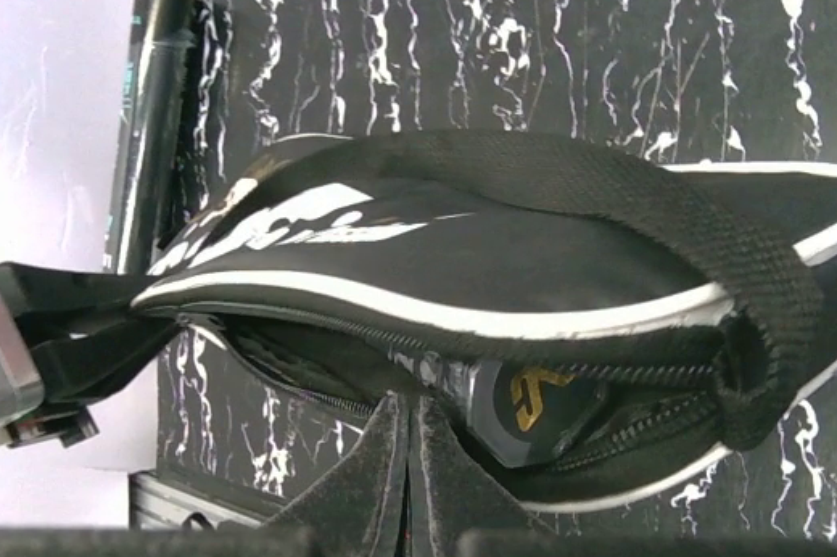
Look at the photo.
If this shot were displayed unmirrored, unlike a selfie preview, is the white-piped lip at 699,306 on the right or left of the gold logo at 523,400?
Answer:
right
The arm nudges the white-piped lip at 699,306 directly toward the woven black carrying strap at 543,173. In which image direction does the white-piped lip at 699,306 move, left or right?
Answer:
left
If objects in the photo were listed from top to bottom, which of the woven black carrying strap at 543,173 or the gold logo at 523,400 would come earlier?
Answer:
the woven black carrying strap
